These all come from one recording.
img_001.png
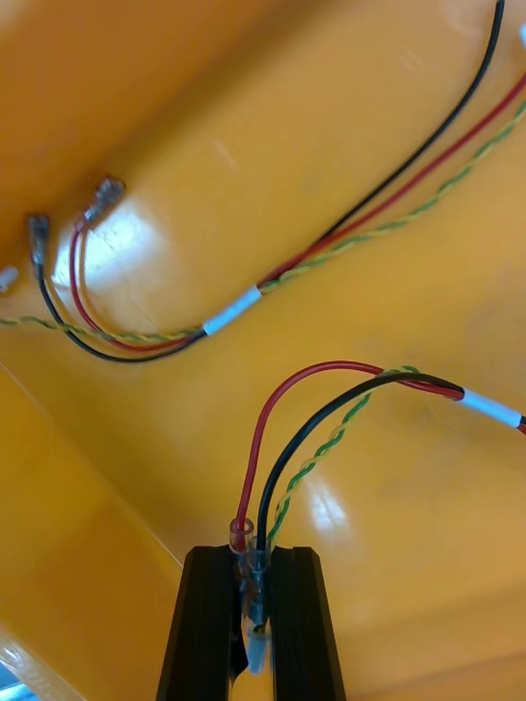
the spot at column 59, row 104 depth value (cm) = 10
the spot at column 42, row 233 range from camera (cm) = 15
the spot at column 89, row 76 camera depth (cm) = 9
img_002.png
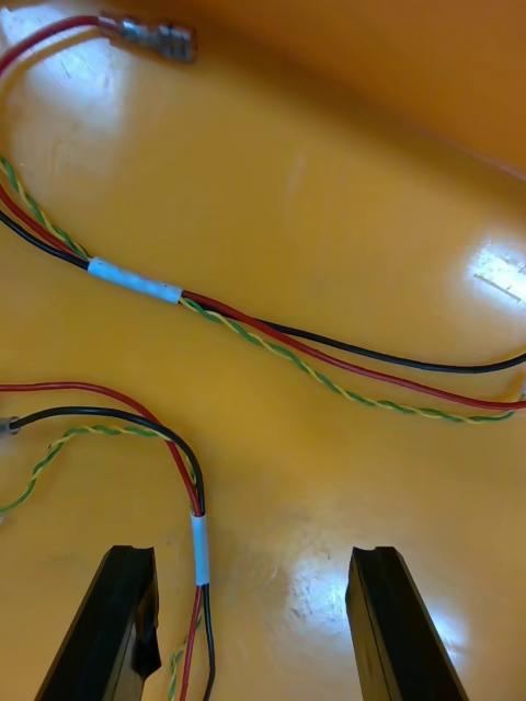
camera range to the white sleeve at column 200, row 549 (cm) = 13
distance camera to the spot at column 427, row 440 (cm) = 12
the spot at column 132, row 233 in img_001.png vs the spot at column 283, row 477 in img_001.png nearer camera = spot at column 132, row 233 in img_001.png
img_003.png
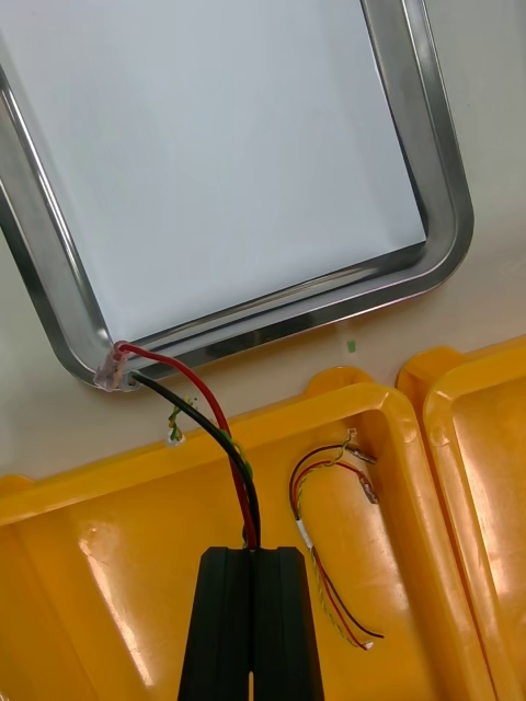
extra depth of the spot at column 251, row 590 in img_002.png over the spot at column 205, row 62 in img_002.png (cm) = 4
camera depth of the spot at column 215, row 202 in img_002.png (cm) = 11
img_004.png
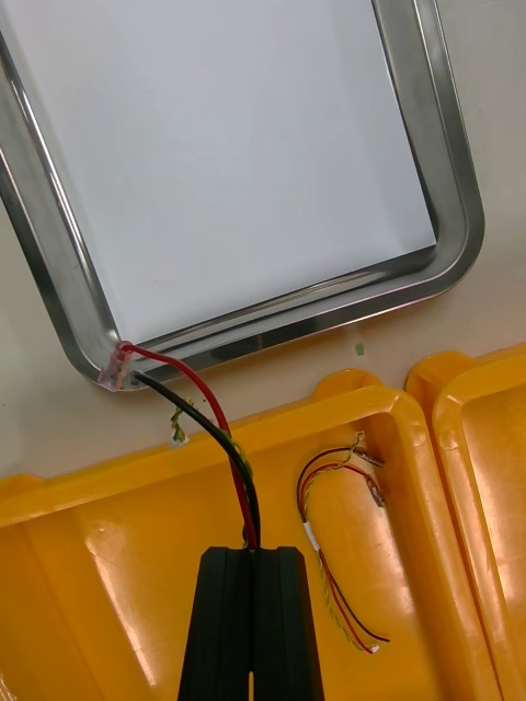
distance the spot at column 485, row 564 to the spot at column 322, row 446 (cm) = 12
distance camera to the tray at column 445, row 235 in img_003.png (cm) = 25
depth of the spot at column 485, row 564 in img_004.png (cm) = 25
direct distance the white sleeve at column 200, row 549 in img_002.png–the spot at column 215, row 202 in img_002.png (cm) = 10
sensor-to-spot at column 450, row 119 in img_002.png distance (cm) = 9
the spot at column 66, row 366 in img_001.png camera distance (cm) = 17
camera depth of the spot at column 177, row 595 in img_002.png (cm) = 14
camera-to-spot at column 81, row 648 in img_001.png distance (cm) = 15
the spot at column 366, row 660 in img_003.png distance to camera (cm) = 34
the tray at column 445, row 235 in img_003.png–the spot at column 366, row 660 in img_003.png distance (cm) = 32
